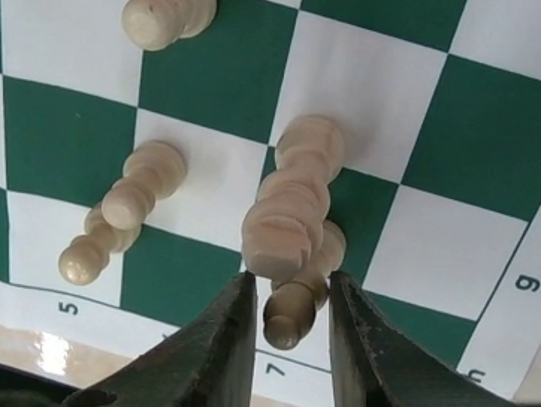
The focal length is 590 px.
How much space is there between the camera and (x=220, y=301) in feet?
0.391

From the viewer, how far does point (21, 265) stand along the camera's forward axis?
19.8 centimetres

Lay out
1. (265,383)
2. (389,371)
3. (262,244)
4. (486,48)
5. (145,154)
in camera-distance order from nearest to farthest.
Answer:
(389,371) → (262,244) → (486,48) → (145,154) → (265,383)

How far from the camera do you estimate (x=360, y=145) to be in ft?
0.499

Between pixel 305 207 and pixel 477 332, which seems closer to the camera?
pixel 305 207

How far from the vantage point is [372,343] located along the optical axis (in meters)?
0.096

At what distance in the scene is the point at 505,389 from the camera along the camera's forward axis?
0.602 feet

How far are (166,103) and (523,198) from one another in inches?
3.85

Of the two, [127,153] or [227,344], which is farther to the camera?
[127,153]

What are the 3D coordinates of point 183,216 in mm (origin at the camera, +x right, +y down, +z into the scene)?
(-26, 4, 175)

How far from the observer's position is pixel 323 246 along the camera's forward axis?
0.158 m

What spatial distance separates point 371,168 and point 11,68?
10.1cm

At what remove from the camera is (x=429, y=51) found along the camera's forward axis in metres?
0.137

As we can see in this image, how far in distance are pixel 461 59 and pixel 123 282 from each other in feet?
0.407

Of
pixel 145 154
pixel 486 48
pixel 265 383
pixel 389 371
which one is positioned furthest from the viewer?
pixel 265 383

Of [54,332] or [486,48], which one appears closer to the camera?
[486,48]

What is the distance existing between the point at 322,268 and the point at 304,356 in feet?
0.176

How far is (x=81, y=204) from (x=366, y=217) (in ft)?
0.281

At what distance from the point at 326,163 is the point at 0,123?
0.097 m

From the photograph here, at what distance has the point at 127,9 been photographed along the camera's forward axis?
120 mm

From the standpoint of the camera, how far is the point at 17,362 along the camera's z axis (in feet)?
0.742

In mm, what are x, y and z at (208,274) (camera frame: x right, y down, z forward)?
(-19, 22, 184)

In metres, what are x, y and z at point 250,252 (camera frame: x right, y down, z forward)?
(-0.004, 0.009, 0.114)
